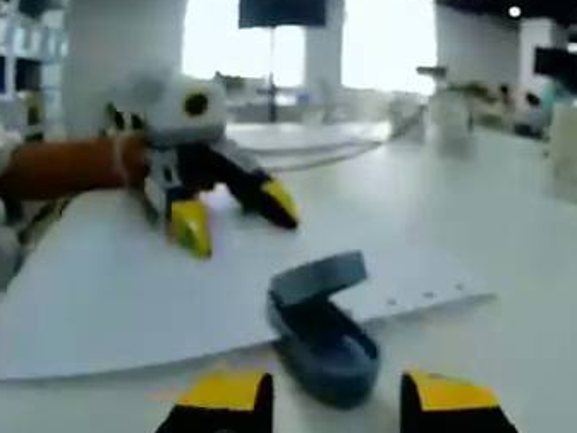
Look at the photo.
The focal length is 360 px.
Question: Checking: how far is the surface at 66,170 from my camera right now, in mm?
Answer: 396 mm

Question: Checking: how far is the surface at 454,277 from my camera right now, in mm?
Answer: 217 mm

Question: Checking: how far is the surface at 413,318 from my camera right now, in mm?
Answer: 179 mm

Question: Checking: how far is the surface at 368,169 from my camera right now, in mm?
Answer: 513 mm

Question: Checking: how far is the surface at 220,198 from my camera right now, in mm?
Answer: 377 mm

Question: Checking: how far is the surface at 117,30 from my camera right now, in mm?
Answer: 3873 mm

